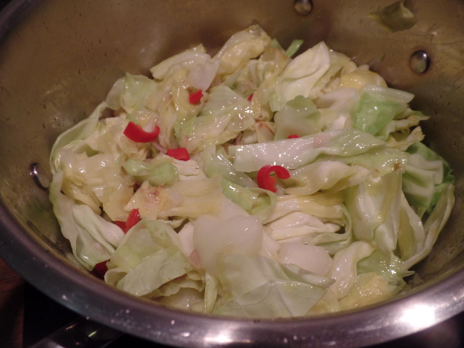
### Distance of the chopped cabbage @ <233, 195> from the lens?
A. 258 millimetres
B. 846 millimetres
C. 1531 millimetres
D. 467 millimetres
A

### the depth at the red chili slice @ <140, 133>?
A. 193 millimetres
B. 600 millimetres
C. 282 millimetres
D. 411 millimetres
C

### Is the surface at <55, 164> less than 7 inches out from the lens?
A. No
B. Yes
A

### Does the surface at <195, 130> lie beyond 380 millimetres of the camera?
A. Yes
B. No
B

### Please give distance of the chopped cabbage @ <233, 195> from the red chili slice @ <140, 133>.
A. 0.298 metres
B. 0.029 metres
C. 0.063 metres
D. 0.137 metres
C

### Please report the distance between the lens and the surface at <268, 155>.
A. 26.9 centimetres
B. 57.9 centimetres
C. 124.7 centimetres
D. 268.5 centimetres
A

